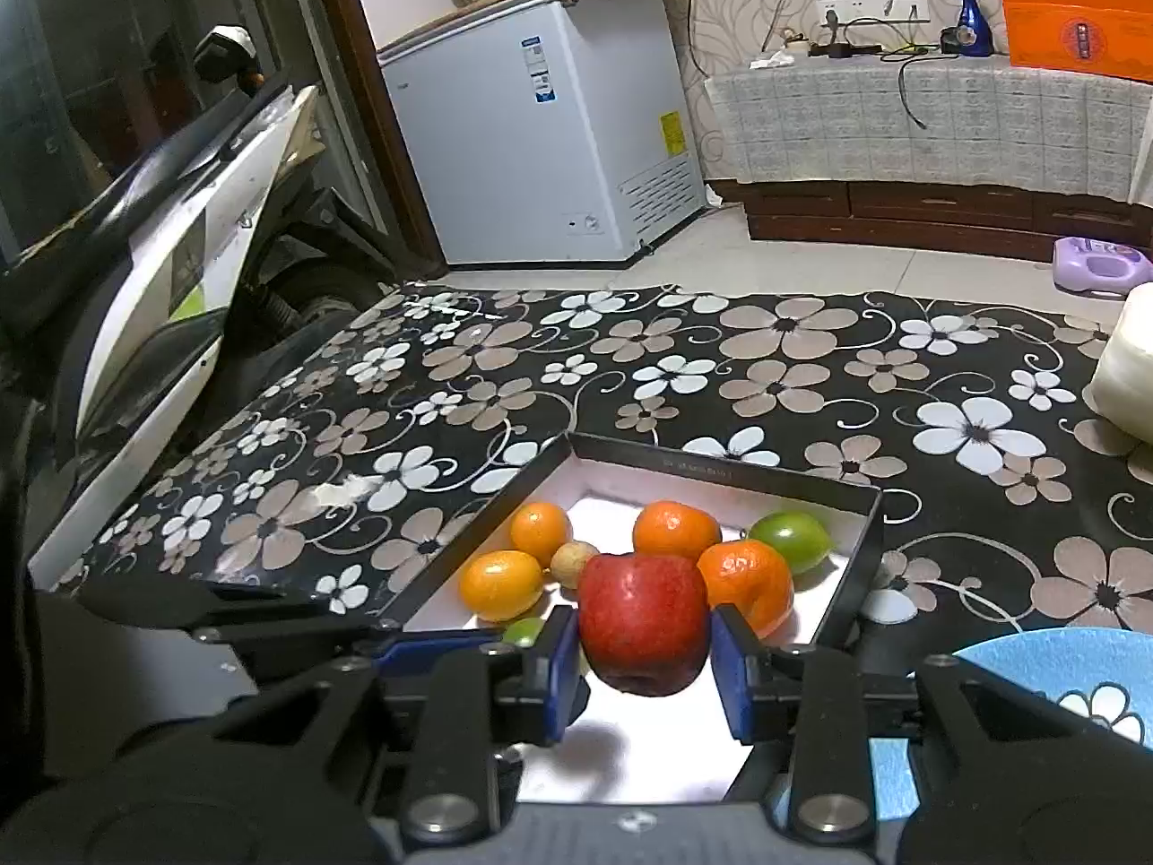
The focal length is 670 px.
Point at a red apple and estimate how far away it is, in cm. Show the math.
Location: (641, 605)
Edge pixels: (643, 554), (643, 695)
Size in the image = 695 - 554 = 141 px
True size ≈ 3.1 cm
Distance = focal length · true size / size in the image = 670 · 3.1 / 141 = 14.7 cm
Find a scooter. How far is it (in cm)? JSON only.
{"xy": [143, 322], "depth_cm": 87.3}
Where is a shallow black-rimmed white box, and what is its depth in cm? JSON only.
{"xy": [631, 747], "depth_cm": 24.1}
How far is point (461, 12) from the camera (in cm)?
158.8
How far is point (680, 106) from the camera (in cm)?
197.9
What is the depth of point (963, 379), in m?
0.38
